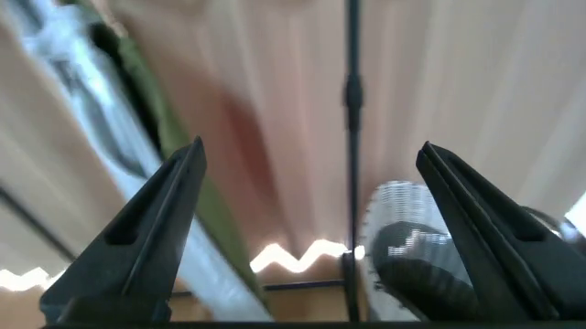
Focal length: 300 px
| nearer to lens (point <35, 230> / point <444, 61>) | point <444, 61> |
| range offset point <388, 47> behind point <92, 129> (inches) | 12 |
| farther item, point <311, 105> vs point <399, 196> | point <399, 196> |
| point <559, 57> distance to camera (inches) | 27 |
